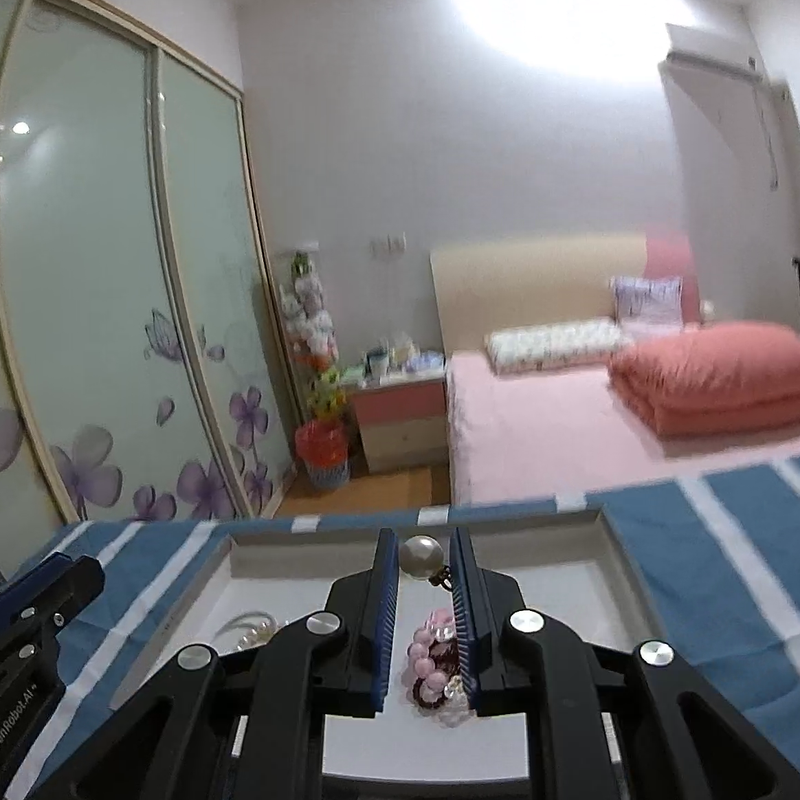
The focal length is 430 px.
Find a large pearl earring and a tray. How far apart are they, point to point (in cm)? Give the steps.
Large pearl earring: at (423, 556), depth ≈ 11.9 cm
Tray: at (618, 559), depth ≈ 26.8 cm
Difference in the image plane ≈ 14.7 cm
Depth difference = 26.8 − 11.9 = 14.9 cm
Straight-line distance = √(difference in the image plane² + depth difference²) = √(14.7² + 14.9²) = 20.9 cm
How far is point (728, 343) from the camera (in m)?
1.024
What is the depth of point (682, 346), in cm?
110.2
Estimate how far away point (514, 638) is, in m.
0.071
